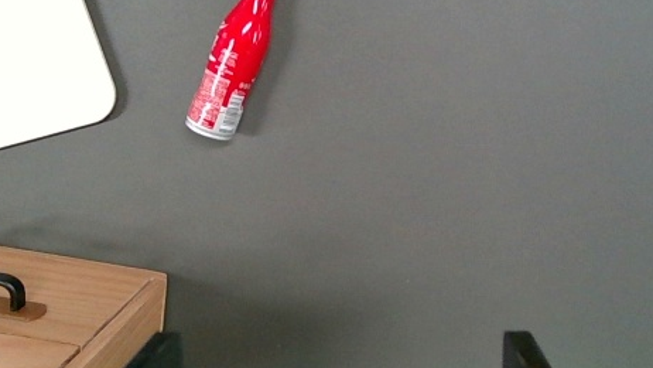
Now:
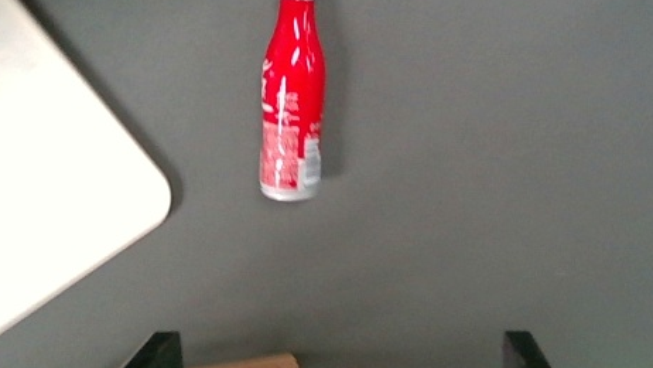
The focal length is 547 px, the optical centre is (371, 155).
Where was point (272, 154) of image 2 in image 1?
[203, 96]
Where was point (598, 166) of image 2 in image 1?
[461, 200]
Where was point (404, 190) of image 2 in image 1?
[301, 165]
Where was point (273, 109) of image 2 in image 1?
[215, 60]
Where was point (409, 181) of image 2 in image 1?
[307, 160]
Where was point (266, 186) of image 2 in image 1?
[190, 119]
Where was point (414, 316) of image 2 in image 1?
[277, 274]
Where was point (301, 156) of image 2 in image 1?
[225, 105]
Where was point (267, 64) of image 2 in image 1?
[223, 25]
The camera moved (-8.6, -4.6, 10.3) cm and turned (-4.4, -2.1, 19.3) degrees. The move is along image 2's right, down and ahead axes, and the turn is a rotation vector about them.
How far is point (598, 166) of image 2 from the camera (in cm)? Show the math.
Same point in image 1: (461, 200)
Lens distortion: small
With the camera's turn undone = (461, 200) rotated by (4.4, 2.1, -19.3) degrees = (484, 123)
Disparity in x = 484 - 598 = -114 px
Pixels from centre = 484 - 371 = 113 px
Depth = (focal length * move right - pixels from centre * move ahead) / disparity = (547 * (-8.6) - 113 * 10.3) / (-114) = (-4704.2 - 1163.9) / (-114) = -5868.1 / (-114) = 51.5 cm
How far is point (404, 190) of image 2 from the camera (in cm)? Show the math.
Same point in image 1: (301, 165)
Lens distortion: small
With the camera's turn undone = (301, 165) rotated by (4.4, 2.1, -19.3) degrees = (321, 143)
Disparity in x = 321 - 404 = -83 px
Pixels from centre = 321 - 371 = -50 px
Depth = (focal length * move right - pixels from centre * move ahead) / disparity = (547 * (-8.6) - (-50) * 10.3) / (-83) = (-4704.2 - (-515)) / (-83) = -4189.2 / (-83) = 50.5 cm
